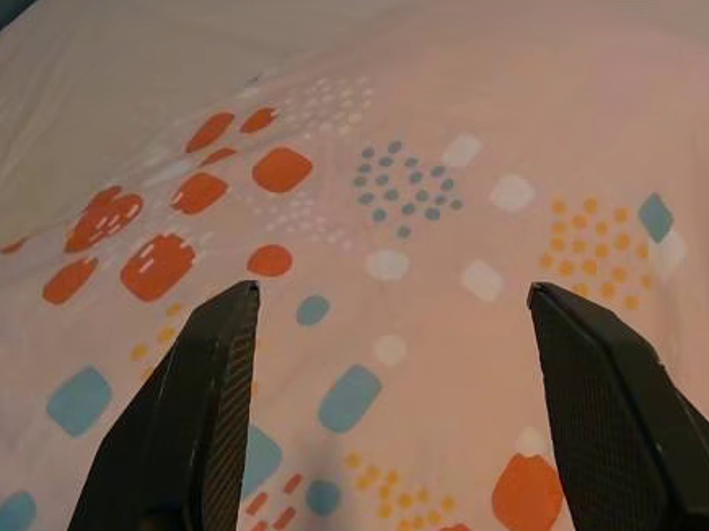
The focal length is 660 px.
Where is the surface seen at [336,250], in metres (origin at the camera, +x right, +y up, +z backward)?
(-0.008, 0.007, -0.292)

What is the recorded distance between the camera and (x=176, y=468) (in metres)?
0.072

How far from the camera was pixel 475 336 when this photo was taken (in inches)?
10.61

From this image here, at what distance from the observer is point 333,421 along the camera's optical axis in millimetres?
247

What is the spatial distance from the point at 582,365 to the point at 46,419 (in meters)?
0.225

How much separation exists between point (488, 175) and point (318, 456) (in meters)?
0.157

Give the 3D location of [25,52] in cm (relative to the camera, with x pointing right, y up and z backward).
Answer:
(-36.4, 23.5, -69.8)

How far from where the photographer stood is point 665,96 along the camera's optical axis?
0.362 metres

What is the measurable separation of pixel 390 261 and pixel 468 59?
0.155m

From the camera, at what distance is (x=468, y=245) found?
293 mm

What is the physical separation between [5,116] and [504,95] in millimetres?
504

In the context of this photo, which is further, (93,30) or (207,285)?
(93,30)

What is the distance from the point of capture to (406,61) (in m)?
0.377

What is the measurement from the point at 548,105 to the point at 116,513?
0.330 m

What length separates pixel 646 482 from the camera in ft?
0.244

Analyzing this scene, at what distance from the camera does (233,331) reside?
9.3 cm

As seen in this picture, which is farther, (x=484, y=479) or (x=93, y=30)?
(x=93, y=30)

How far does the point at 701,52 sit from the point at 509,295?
24.0 cm

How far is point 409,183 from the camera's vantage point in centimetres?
31.5

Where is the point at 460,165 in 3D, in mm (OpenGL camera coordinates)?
(52, 49, -321)

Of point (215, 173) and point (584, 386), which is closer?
point (584, 386)

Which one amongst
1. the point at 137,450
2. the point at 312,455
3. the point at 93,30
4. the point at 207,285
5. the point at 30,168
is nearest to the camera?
the point at 137,450

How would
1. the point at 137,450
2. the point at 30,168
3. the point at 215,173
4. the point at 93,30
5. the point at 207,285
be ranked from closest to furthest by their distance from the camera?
the point at 137,450 < the point at 207,285 < the point at 215,173 < the point at 30,168 < the point at 93,30
